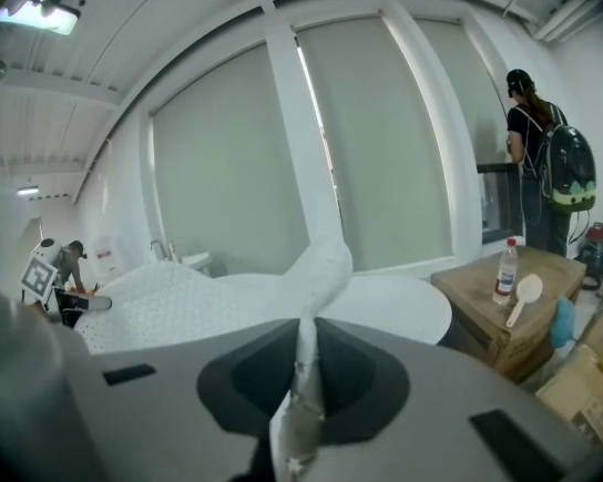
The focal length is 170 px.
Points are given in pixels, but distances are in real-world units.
* **measured distance pixel (324, 123) to pixel (230, 280):** 125.0 cm
* **camera depth of pixel (449, 322):** 41.9 cm
* **distance from camera to pixel (230, 280):** 106.4 cm
* **3D dist pixel (314, 192) to pixel (347, 126):** 52.9 cm
* **distance camera to pixel (450, 196):** 89.1 cm
